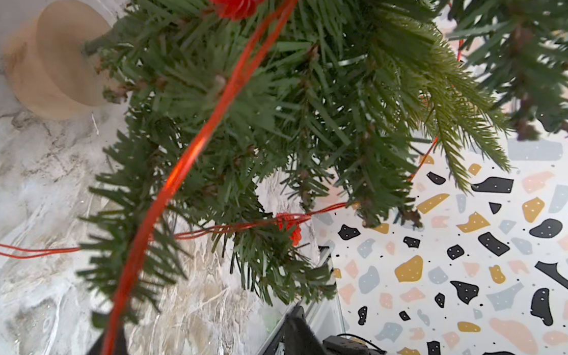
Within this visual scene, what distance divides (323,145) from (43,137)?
0.214 metres

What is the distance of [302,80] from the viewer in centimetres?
12.5

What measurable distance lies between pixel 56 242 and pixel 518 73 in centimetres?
27.4

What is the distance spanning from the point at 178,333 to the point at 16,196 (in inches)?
8.22

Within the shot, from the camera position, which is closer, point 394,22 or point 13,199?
point 394,22

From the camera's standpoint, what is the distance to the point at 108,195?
77 mm

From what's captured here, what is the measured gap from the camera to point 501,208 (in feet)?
2.387

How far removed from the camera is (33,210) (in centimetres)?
21.8

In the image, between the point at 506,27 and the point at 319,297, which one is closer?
the point at 506,27

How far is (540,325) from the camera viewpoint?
2.477 feet

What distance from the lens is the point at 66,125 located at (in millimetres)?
246

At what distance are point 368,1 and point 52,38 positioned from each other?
193 mm

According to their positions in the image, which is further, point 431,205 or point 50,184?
point 431,205

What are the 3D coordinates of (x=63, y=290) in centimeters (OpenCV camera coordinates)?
(-16.5, 8.0, 23.7)

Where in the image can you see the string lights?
[186, 158]

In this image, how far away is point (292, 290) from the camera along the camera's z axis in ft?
0.580

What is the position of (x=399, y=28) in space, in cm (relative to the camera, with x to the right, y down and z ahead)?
(4.0, -5.0, 13.0)

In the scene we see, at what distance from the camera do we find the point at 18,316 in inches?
8.08
